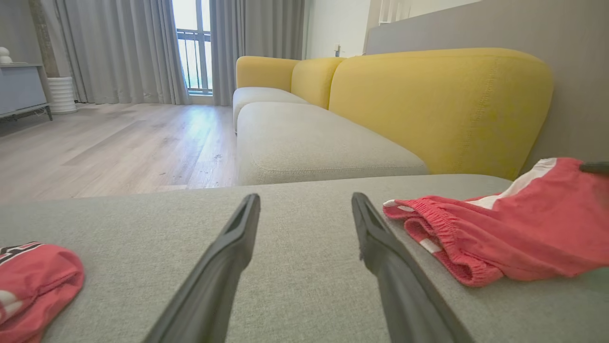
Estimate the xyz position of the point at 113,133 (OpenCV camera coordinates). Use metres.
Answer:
(-1.566, -0.399, 1.854)

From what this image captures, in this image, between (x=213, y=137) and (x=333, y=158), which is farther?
(x=213, y=137)

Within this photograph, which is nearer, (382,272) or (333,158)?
(382,272)

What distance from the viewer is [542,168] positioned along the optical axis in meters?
0.34

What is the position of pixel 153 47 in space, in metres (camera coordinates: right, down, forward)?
(-1.965, -1.742, 2.936)

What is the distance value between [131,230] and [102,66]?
3854mm

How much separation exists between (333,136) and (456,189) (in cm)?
42.4

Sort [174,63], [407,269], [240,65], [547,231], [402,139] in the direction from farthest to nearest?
[174,63] > [240,65] > [402,139] > [547,231] > [407,269]

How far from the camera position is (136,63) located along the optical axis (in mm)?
2971

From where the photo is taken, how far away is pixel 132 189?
3.543 feet

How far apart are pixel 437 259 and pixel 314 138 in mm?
547

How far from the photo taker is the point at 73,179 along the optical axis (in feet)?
3.69

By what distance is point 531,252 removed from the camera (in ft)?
0.76

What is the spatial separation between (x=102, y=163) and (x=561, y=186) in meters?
1.85

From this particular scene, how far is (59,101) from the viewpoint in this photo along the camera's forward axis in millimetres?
2261

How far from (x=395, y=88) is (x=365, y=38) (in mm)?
1046

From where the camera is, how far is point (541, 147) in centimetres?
71.0

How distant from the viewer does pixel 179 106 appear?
3083 mm

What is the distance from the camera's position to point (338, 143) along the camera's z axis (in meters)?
0.72

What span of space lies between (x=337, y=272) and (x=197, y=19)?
12.948 ft

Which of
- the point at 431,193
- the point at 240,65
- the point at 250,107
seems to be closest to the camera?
the point at 431,193

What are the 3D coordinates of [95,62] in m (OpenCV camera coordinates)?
(-2.654, -1.522, 2.818)

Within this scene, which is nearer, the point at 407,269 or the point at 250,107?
the point at 407,269
